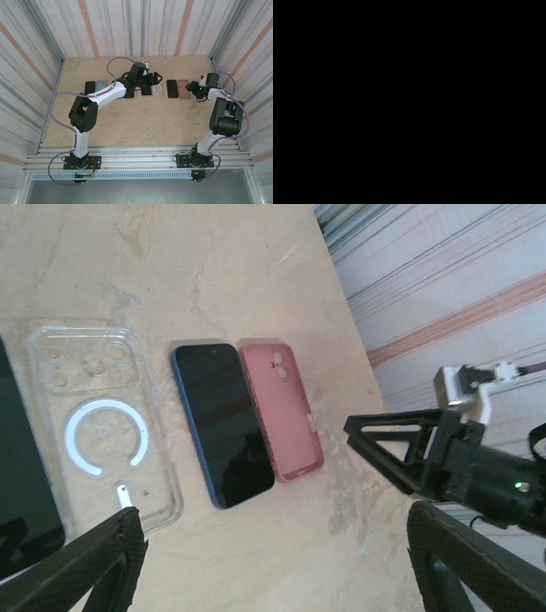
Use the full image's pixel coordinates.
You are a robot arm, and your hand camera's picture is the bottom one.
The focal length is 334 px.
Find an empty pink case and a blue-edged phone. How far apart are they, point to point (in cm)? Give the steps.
Empty pink case: pixel (281, 409), depth ≈ 36.7 cm
Blue-edged phone: pixel (222, 424), depth ≈ 29.9 cm
Offset across the image ≈ 5.7 cm
Depth offset = 36.7 - 29.9 = 6.8 cm
Straight-line distance = √(offset across the image² + depth offset²) = √(5.7² + 6.8²) = 8.9 cm
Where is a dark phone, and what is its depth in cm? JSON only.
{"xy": [25, 493], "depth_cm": 19.3}
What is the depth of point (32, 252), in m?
0.239
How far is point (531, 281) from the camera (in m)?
0.432
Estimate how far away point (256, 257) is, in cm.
41.3
